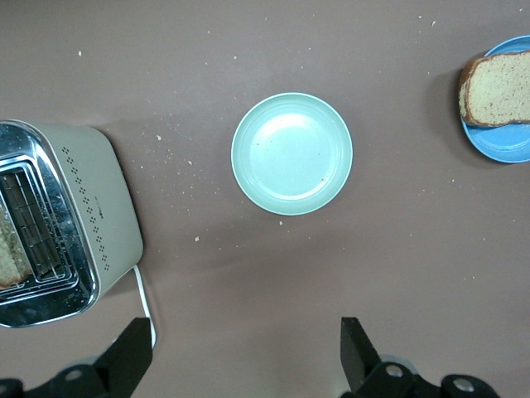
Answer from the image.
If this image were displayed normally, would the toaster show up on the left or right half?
Left
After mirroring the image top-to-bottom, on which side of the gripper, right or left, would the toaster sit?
Left
